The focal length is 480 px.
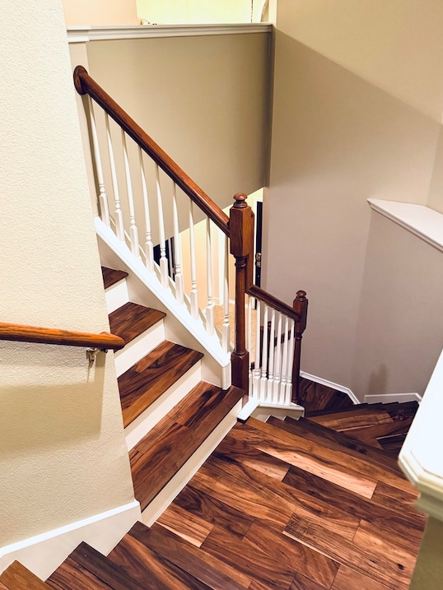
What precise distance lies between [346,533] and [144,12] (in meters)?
5.88

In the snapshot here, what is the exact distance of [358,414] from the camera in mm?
3641

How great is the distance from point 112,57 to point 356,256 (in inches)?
101

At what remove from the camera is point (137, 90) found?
2869mm

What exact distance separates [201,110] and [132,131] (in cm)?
139

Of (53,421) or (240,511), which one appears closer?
(53,421)

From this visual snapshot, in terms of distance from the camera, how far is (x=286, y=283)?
15.4 ft

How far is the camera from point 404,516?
2.09m

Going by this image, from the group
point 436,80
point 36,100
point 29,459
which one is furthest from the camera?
point 436,80

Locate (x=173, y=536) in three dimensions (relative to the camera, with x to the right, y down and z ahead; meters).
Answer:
(-0.19, 0.97, 1.93)

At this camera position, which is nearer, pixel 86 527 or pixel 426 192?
pixel 86 527

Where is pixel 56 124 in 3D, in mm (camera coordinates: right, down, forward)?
(-409, -422, 1155)

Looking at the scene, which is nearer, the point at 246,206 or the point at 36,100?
the point at 36,100

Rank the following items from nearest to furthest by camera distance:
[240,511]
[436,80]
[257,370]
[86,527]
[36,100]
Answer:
[36,100] < [86,527] < [240,511] < [257,370] < [436,80]

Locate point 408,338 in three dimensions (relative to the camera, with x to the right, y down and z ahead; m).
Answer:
(1.44, 0.33, 3.72)

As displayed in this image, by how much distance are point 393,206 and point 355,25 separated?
1.38 m

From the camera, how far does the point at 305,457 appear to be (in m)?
2.40

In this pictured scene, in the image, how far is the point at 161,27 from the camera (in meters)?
2.83

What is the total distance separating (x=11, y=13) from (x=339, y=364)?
4.14m

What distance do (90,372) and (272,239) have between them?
3302mm

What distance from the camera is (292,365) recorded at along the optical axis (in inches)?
125

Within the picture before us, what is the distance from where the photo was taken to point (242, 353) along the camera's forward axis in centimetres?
256

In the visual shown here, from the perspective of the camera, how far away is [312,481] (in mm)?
2246
